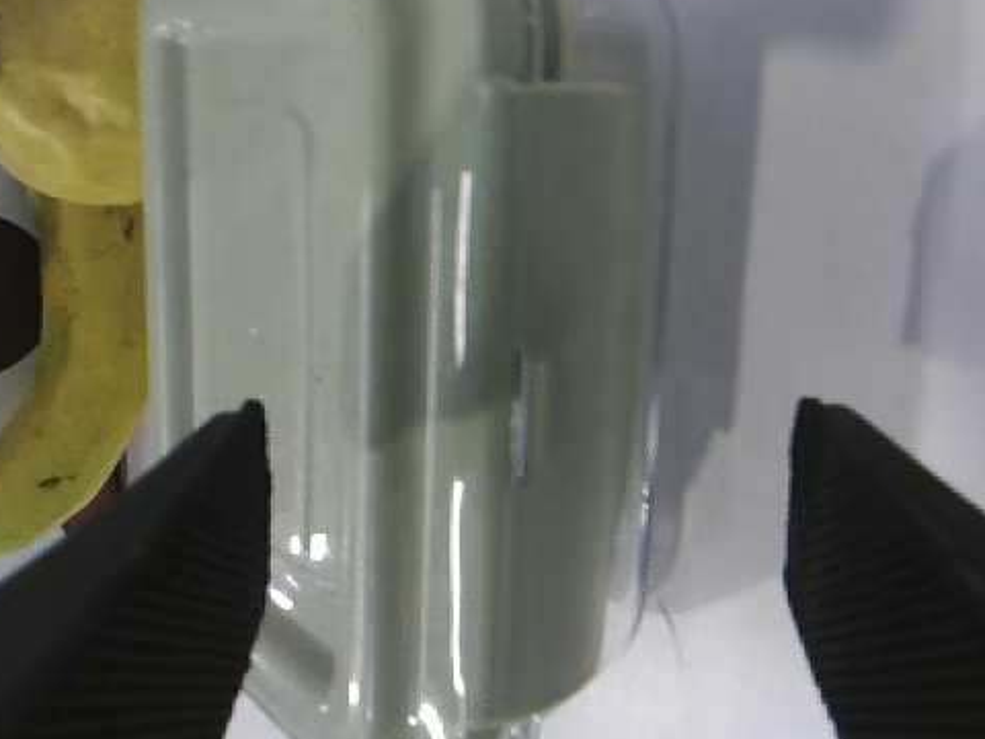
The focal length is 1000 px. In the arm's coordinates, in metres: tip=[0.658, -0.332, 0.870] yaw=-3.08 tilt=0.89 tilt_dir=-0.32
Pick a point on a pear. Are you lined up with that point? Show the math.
Pear: at (46, 50)
Where the gripper would land if lowered straight down: (788, 387)
Gap right in the image ≈ -0.177 m
Gap up in the image ≈ 0.059 m
Image right, in the arm's axes = (cos(yaw), sin(yaw)) = (cos(-3.08), sin(-3.08)) = (-0.998, -0.062)
Image up, in the arm's axes = (-sin(yaw), cos(yaw)) = (0.062, -0.998)
Move = gap right × image right + gap up × image up = -0.177 × (-0.998, -0.062) + 0.059 × (0.062, -0.998) = (0.180, -0.048) m
Target = tip + move = (0.658, -0.332) + (0.180, -0.048) = (0.838, -0.380) m
Length of the move = √(0.180² + (-0.048)²) = 0.186 m
Lined up (within 0.02 m)? 0.186 ≥ 0.02, so no
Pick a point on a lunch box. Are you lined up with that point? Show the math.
Lunch box: at (407, 319)
Where the gripper would land if lowered straight down: (788, 387)
Gap right in the image ≈ -0.019 m
Gap up in the image ≈ 0.016 m
Image right, in the arm's axes = (cos(yaw), sin(yaw)) = (cos(-3.08), sin(-3.08)) = (-0.998, -0.062)
Image up, in the arm's axes = (-sin(yaw), cos(yaw)) = (0.062, -0.998)
Move = gap right × image right + gap up × image up = -0.019 × (-0.998, -0.062) + 0.016 × (0.062, -0.998) = (0.020, -0.015) m
Target = tip + move = (0.658, -0.332) + (0.020, -0.015) = (0.678, -0.347) m
Length of the move = √(0.020² + (-0.015)²) = 0.025 m
Lined up (within 0.02 m)? 0.025 ≥ 0.02, so no
